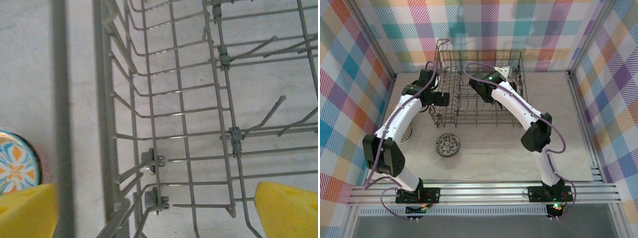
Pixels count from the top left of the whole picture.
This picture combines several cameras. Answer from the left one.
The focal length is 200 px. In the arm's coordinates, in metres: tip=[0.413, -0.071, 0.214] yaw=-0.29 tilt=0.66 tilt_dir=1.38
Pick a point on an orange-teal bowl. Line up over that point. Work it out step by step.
Orange-teal bowl: pixel (17, 163)
Where the gripper would land: (167, 170)
Gap right in the picture ≈ -0.209 m
Gap up in the picture ≈ 0.012 m
Picture right, in the arm's axes = (cos(yaw), sin(yaw)) = (cos(-0.29), sin(-0.29)) = (0.958, -0.286)
Picture up, in the arm's axes = (-sin(yaw), cos(yaw)) = (0.286, 0.958)
Move = gap right × picture right + gap up × picture up = -0.209 × (0.958, -0.286) + 0.012 × (0.286, 0.958) = (-0.197, 0.071) m
Goal = tip + move = (0.413, -0.071) + (-0.197, 0.071) = (0.216, 0.000) m
Length of the move = √((-0.197)² + 0.071²) = 0.209 m
Lined up already (within 0.02 m)? 0.209 ≥ 0.02, so no
